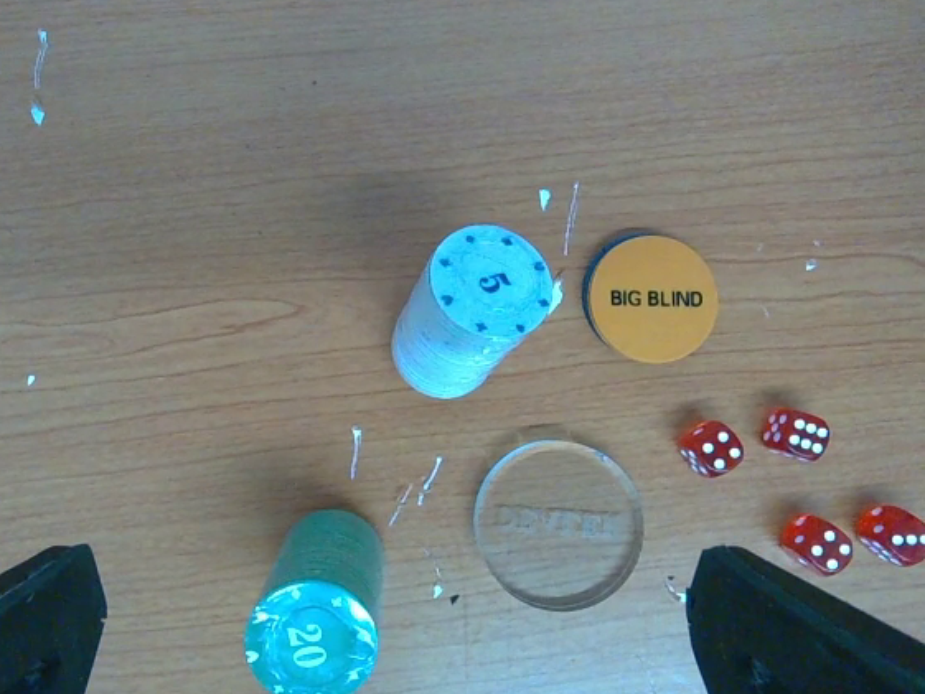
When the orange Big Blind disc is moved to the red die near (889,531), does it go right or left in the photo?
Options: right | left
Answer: right
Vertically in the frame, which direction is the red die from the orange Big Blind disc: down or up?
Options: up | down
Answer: down
